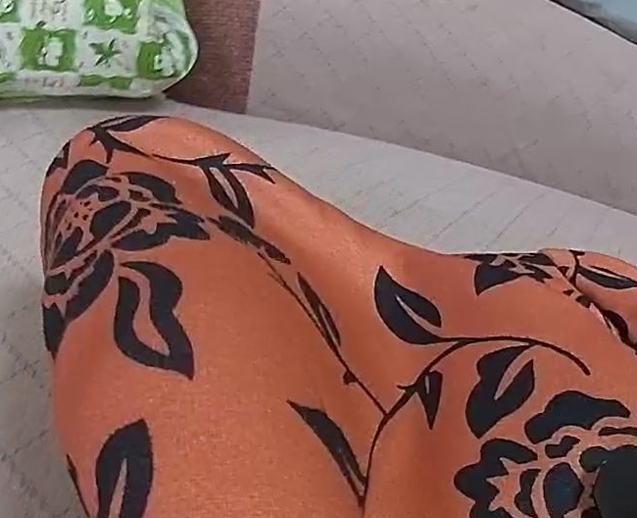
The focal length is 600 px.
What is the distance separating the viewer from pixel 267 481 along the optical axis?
86mm

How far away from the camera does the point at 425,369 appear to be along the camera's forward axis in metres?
0.163

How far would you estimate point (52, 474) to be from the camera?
20.1 centimetres

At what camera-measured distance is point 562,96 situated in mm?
667

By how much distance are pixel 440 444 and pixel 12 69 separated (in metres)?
0.443

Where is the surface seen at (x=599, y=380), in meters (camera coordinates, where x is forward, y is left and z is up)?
(0.150, -0.078, -0.029)

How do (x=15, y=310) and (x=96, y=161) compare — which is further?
(x=15, y=310)

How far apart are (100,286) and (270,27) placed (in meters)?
0.529

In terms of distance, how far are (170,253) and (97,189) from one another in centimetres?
4.9

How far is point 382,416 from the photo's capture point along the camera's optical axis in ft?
0.473

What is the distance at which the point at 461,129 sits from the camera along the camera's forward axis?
2.153ft

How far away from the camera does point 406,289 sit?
19.0cm

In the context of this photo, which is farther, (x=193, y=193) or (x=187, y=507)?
(x=193, y=193)

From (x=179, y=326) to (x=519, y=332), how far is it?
0.346 ft

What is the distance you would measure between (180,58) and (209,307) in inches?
17.53

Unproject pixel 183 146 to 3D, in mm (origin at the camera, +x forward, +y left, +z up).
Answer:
(193, 43, 38)

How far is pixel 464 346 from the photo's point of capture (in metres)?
0.170

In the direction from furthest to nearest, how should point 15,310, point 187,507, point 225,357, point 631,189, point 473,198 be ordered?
point 631,189, point 473,198, point 15,310, point 225,357, point 187,507

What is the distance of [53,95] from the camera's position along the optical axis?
1.558 feet

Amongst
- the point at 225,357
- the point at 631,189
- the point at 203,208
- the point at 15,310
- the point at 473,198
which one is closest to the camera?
the point at 225,357

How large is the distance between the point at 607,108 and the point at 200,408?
739 mm

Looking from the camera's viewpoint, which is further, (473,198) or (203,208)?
(473,198)

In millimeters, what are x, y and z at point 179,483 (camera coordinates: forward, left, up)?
(82, 20, -33)
